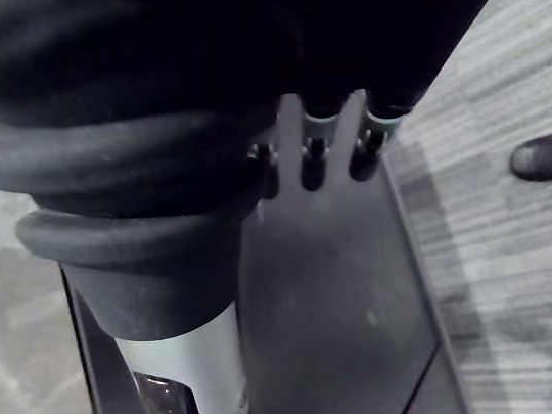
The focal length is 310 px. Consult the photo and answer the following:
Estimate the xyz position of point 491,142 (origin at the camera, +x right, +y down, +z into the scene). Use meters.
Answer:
(0.373, -0.111, 0.529)

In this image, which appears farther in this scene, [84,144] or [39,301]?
[39,301]

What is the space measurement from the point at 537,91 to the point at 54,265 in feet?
2.152

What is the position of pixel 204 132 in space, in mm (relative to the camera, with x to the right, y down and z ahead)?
(-12, -12, 52)

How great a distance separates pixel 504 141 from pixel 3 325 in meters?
0.647

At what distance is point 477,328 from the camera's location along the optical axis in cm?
54.6

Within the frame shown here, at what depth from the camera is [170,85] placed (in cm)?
4.8

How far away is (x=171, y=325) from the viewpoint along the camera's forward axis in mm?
64

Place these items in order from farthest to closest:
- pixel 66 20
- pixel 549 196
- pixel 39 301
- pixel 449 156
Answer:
pixel 449 156, pixel 549 196, pixel 39 301, pixel 66 20

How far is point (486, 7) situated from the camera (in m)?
0.533

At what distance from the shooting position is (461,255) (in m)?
0.561

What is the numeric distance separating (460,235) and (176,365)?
614 mm

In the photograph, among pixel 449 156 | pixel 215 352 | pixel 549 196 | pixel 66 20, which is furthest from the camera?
pixel 449 156

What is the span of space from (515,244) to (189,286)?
61.6cm

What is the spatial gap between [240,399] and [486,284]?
0.598 metres

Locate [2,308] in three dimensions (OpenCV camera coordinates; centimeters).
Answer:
(-7.8, 2.9, 9.0)

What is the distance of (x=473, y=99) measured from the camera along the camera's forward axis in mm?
545

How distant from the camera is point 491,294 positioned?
53.1cm

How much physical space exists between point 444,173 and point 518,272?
0.692ft

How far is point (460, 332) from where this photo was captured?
0.565 m

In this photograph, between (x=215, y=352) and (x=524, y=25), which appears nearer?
(x=215, y=352)

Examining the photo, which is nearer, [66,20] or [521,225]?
[66,20]

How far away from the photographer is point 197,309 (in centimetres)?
6.6
